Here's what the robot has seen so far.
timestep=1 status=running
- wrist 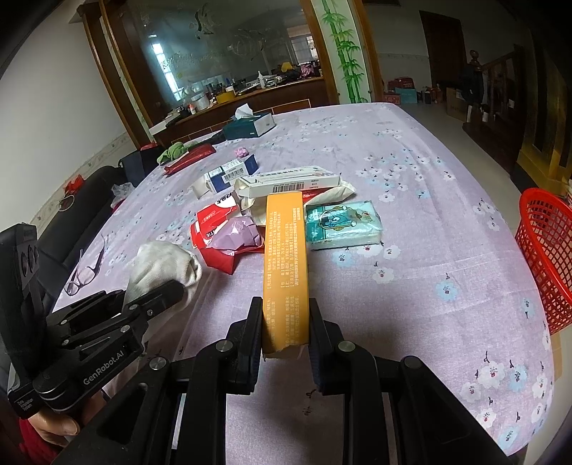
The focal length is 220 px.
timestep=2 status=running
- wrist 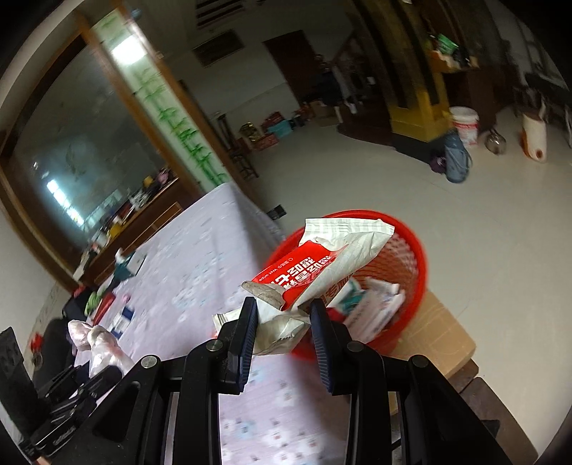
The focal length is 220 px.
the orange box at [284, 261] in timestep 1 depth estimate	12.0 cm
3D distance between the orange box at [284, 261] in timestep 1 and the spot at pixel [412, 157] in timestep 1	32.7 cm
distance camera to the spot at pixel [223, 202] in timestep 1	27.6 cm
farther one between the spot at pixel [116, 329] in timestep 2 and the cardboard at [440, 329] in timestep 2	the spot at pixel [116, 329] in timestep 2
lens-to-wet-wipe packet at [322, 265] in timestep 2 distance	13.5 cm
